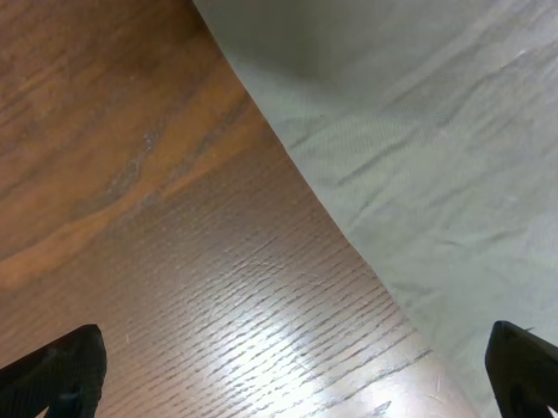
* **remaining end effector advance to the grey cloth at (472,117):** 123 millimetres
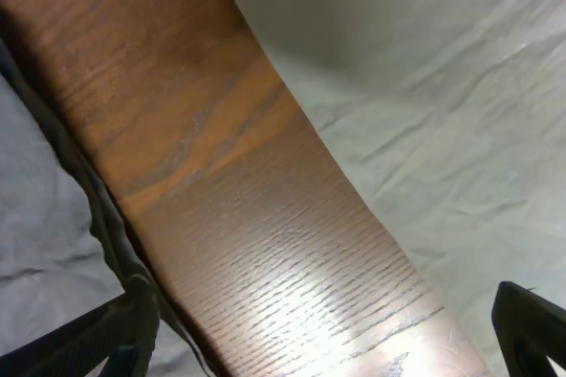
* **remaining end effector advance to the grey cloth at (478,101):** 123 millimetres
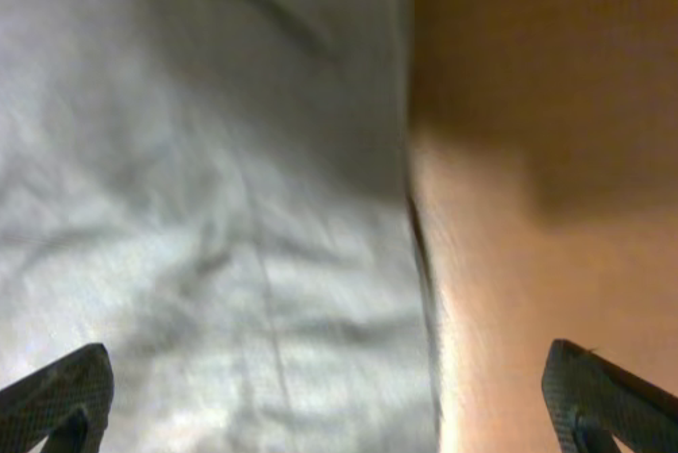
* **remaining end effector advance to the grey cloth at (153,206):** 48 millimetres
